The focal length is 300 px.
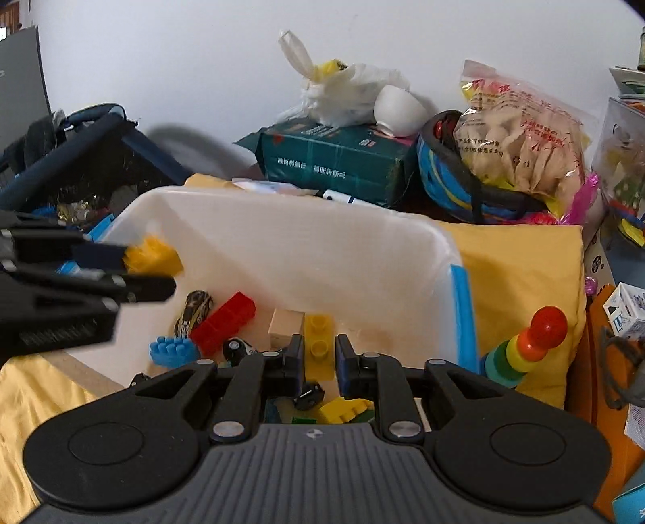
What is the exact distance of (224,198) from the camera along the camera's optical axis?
0.735 feet

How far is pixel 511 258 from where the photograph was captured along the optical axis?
0.284 m

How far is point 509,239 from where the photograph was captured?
0.294 metres

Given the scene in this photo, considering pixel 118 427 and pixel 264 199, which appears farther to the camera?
pixel 264 199

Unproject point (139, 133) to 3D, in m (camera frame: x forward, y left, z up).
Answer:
(0.542, 0.414, 0.318)

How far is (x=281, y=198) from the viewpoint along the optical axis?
0.719ft

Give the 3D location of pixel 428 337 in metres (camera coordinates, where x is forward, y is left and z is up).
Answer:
(0.184, -0.070, -0.043)

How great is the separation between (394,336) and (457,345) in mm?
139

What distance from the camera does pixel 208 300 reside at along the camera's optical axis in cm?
30.4

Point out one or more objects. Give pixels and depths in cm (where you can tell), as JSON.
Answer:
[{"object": "ring-stacking toy", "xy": [523, 351]}, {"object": "toy car", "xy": [193, 312], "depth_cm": 28.5}, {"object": "bin", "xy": [282, 202], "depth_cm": 21.8}, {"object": "narrow yellow brick", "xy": [319, 343], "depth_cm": 13.2}, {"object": "yellow cloth", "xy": [523, 262], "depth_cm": 27.5}, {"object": "wooden cube", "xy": [286, 325], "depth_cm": 26.5}]

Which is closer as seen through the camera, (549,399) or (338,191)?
(549,399)

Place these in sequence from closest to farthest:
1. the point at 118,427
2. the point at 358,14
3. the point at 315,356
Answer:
1. the point at 118,427
2. the point at 315,356
3. the point at 358,14

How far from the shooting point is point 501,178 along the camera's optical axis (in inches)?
13.28

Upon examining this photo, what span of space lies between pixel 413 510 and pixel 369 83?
51.8 cm

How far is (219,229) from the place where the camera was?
245mm

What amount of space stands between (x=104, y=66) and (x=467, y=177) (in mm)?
1288

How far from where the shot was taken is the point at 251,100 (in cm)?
64.4

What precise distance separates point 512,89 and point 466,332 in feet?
1.464
